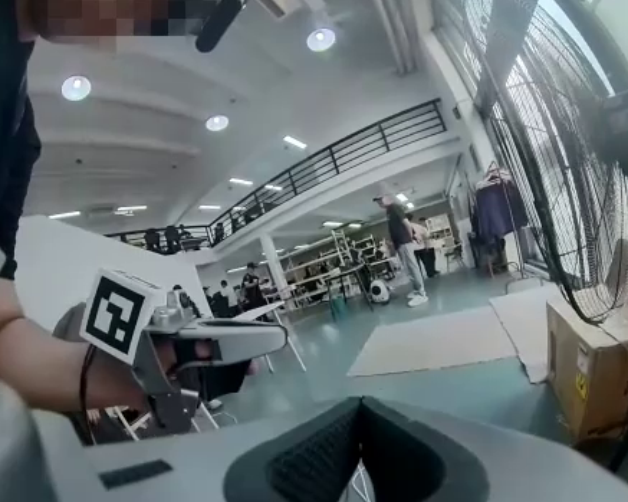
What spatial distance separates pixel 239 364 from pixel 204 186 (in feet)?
25.570

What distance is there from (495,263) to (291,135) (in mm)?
5410

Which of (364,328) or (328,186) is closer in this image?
(364,328)

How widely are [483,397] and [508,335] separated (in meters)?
0.717

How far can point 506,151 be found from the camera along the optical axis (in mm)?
2280

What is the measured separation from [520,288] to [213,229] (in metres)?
8.682

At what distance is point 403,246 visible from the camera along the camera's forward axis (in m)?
2.918

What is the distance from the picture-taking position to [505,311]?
1503mm

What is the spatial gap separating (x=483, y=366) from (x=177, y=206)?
923.6 centimetres

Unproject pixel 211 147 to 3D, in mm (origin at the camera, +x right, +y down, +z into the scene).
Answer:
(-2956, -2992, 6035)

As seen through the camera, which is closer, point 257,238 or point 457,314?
point 457,314

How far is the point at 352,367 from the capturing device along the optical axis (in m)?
1.722

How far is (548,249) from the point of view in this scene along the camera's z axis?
1606 millimetres

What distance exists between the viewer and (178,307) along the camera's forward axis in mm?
224

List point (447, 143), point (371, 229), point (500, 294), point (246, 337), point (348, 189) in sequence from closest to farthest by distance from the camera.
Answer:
point (246, 337), point (500, 294), point (447, 143), point (348, 189), point (371, 229)

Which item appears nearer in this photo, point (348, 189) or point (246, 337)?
point (246, 337)

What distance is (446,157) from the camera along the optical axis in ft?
13.020

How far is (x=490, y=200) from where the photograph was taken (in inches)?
86.41

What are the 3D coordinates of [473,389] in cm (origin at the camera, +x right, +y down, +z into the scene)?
(88.4, 76.2, 84.9)

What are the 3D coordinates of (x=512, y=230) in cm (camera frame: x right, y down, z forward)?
(247.4, -37.2, 208.9)

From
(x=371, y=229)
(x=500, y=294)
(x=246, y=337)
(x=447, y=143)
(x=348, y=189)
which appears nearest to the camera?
(x=246, y=337)

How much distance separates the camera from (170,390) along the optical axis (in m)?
0.172

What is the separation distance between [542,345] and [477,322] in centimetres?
72.6
